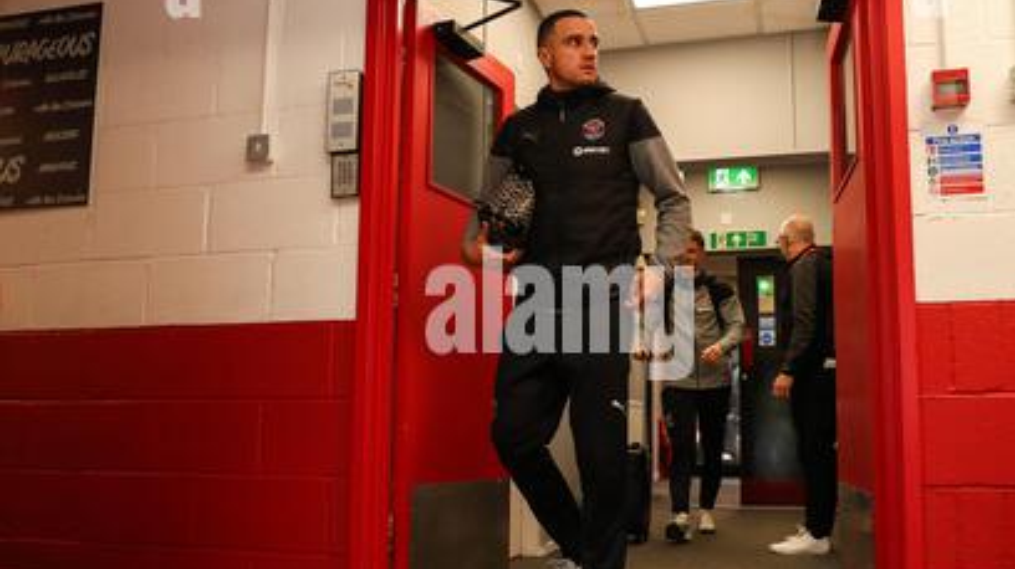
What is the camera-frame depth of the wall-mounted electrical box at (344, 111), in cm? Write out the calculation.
Edges: (344, 69), (342, 153)
Actual size across the view ≈ 25.1 cm
Size in the image = √((344 − 342)² + (153 − 69)²) = 84 px
Focal length ≈ 830 px
Depth = focal length × actual size ÷ size in the image = 830 × 25.1 ÷ 84 = 248.0 cm
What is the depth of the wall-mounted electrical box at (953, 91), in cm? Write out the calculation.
Edges: (950, 68), (950, 110)
Actual size across the view ≈ 10.3 cm
Size in the image = 110 − 68 = 42 px
Depth = focal length × actual size ÷ size in the image = 830 × 10.3 ÷ 42 = 203.5 cm
